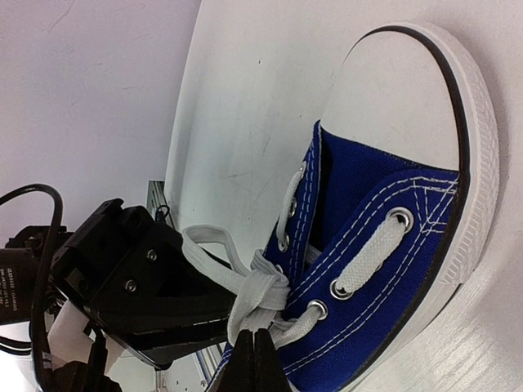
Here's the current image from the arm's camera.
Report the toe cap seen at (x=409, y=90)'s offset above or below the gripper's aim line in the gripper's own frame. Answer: up 0.084 m
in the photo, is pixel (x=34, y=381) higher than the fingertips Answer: no
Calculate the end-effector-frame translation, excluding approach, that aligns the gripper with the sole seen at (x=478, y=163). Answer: right 0.068 m, up 0.066 m
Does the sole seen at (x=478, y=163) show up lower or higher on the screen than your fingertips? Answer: higher
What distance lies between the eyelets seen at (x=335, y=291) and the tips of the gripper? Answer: 0.032 m
